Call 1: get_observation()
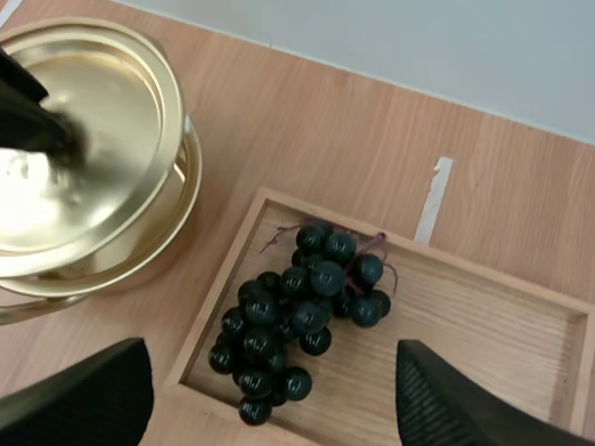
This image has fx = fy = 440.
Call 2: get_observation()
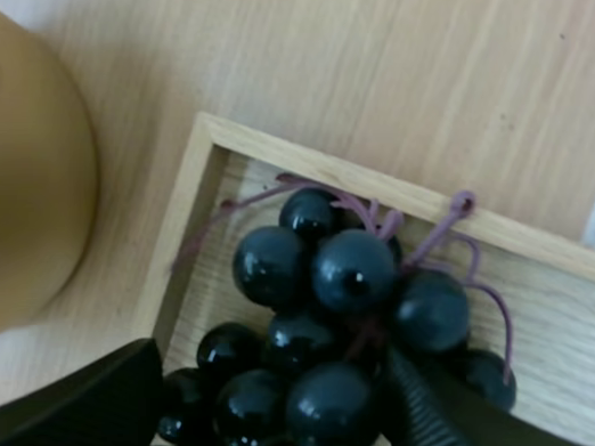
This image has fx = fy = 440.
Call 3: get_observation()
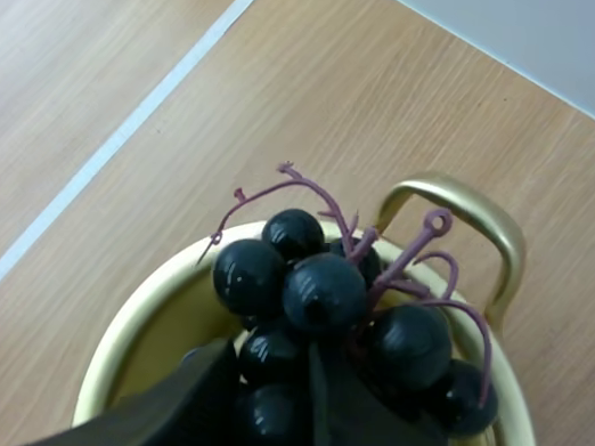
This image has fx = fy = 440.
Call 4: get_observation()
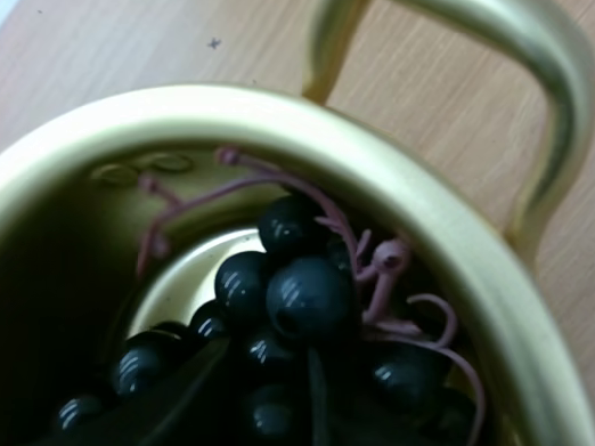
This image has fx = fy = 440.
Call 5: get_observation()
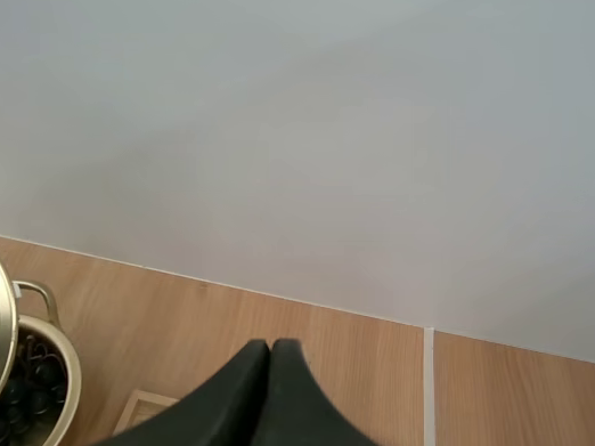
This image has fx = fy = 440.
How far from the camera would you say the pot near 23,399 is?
37.1 cm
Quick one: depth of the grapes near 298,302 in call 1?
27.1 cm
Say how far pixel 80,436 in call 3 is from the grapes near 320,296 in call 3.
5.8 cm
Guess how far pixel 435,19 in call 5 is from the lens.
27.0 cm
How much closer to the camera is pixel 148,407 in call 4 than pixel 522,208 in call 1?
27.3 cm
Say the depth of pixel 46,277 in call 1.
27.1 cm
